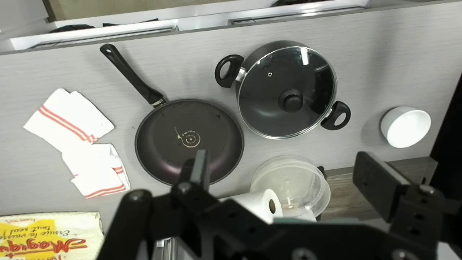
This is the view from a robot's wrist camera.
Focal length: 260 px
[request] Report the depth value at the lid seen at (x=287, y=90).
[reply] About 64.2 centimetres.
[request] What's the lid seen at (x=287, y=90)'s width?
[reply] About 24.3 centimetres.
